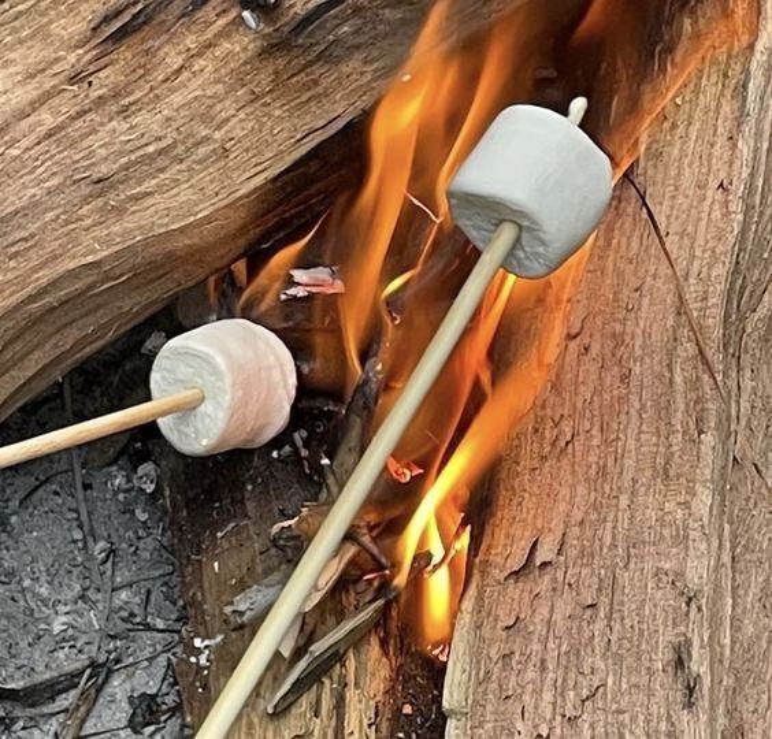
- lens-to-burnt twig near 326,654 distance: 0.495 m
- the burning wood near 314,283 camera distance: 0.520 m
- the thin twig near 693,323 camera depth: 0.485 m
